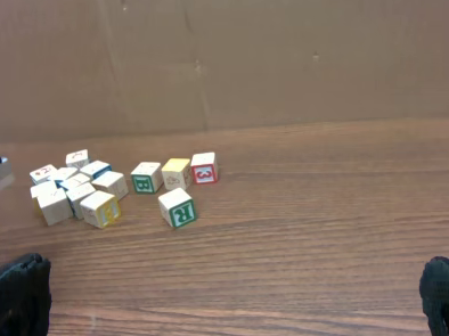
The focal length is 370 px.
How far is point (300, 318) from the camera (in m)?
0.29
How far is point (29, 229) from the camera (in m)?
0.45
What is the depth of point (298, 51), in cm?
57.7
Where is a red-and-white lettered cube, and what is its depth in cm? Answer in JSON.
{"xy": [204, 163], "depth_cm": 48.3}
